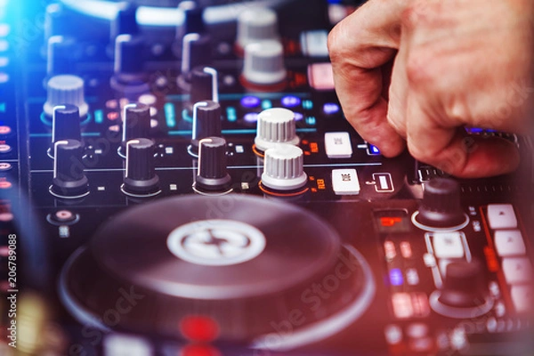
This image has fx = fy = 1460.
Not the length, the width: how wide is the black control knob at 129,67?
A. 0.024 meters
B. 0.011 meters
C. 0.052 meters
B.
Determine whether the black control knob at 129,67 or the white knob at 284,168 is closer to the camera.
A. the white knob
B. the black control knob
A.
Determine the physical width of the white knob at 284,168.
0.015 meters
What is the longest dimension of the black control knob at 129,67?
0.024 meters
